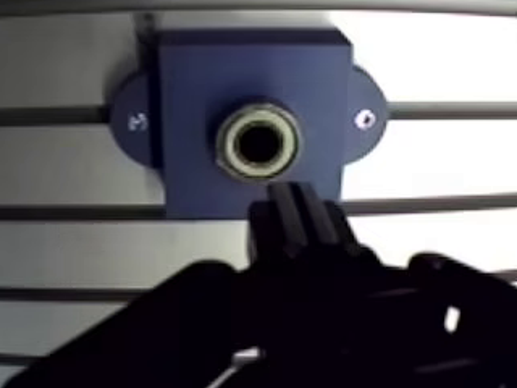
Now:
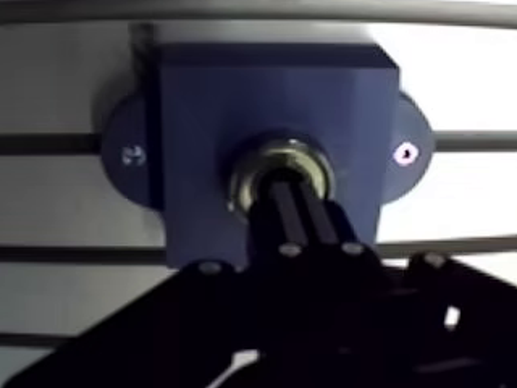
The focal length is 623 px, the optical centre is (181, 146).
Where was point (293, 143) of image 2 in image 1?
[268, 107]
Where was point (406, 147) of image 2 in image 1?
[365, 114]
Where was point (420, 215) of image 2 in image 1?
[380, 173]
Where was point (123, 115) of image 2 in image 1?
[129, 90]
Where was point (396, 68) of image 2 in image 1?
[350, 45]
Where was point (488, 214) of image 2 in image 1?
[444, 176]
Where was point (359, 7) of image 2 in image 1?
out of view
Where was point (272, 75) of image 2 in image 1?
[249, 52]
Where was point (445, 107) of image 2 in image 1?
[399, 81]
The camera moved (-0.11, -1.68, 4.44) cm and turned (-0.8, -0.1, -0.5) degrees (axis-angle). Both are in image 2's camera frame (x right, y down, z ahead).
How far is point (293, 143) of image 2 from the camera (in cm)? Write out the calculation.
Match in image 1: (268, 107)
Lens distortion: small
Corrected for the turn = (268, 107) rotated by (0.8, 0.1, 0.5) degrees = (270, 99)
Shift in y = 99 − 143 = -44 px
Pixels from centre = 99 − 146 = -47 px
Depth = (focal length × move down − pixels from centre × move ahead) / shift = (623 × (-1.68) − (-47) × 4.44) / (-44) = (-1046.64 − (-208.68)) / (-44) = -837.96 / (-44) = 19.0 cm
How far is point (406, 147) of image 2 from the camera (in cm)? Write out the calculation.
Match in image 1: (365, 114)
Lens distortion: too large to triangulate
Estimated depth ≈ 21.3 cm
